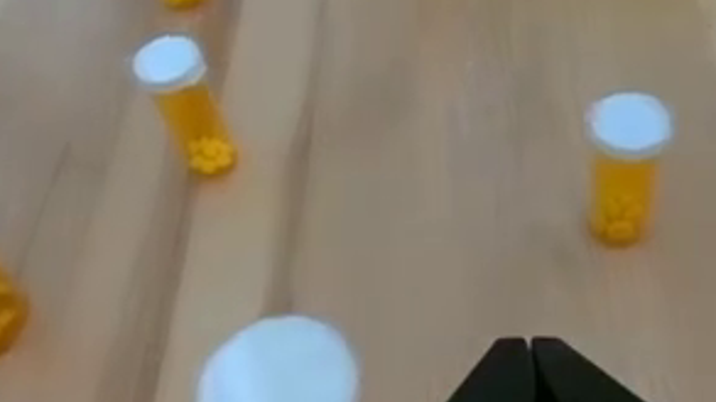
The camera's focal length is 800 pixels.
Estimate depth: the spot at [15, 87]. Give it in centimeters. 42.7cm
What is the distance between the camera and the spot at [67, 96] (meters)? 0.414m
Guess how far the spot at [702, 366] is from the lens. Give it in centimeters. 26.5cm
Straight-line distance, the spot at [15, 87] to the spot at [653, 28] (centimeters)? 32.1cm
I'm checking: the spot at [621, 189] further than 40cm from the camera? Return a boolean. false
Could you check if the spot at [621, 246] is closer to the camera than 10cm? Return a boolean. false
